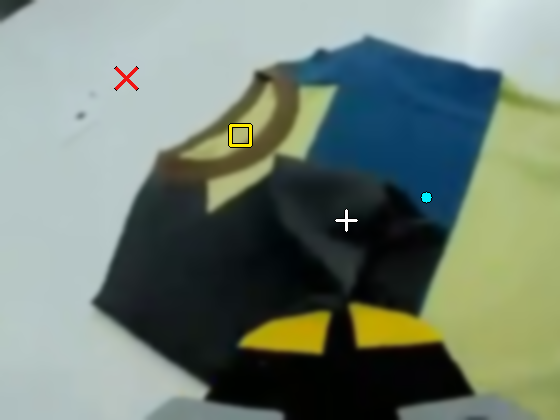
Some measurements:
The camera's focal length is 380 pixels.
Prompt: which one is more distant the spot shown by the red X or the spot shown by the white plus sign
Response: spot shown by the red X

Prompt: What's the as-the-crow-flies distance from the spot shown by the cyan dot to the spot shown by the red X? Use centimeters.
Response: 31.6

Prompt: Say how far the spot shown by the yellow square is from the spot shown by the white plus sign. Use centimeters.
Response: 11.7

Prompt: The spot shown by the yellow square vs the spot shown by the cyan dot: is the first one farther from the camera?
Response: yes

